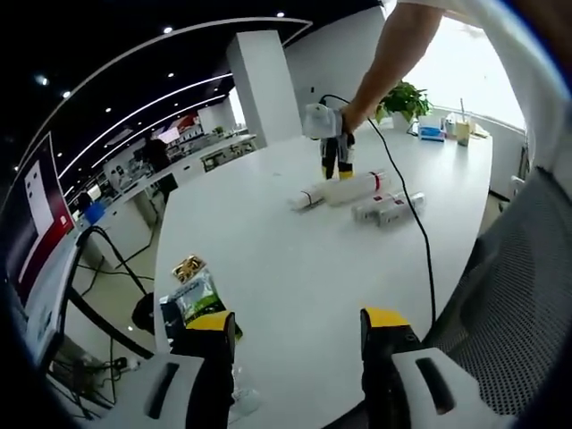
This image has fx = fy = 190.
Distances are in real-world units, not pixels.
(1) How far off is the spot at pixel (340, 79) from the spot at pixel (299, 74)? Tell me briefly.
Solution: approx 93.4 cm
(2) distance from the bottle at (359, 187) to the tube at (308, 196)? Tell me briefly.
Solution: Approximately 11.1 cm.
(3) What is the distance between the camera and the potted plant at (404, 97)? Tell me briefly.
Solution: 76.6 cm, roughly.
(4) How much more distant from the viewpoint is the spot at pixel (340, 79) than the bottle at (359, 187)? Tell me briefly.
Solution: My estimate is 187.3 cm.
